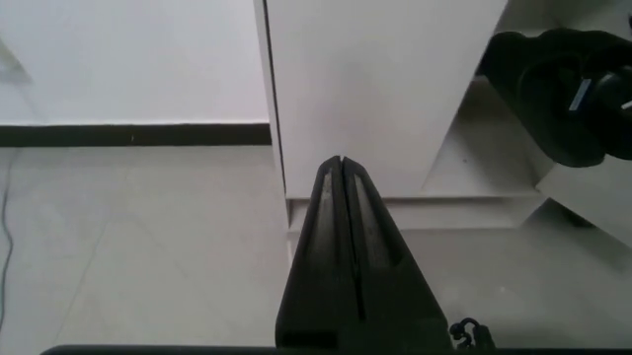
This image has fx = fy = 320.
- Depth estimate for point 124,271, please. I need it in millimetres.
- 549 millimetres, roughly.
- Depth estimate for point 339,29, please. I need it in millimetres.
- 284 millimetres, roughly.
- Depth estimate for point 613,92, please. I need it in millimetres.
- 274 millimetres, roughly.
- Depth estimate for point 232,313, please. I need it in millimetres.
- 515 millimetres, roughly.
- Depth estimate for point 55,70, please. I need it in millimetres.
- 561 millimetres, roughly.
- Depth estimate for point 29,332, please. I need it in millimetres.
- 498 millimetres, roughly.
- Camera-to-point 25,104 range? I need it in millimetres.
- Approximately 612 millimetres.
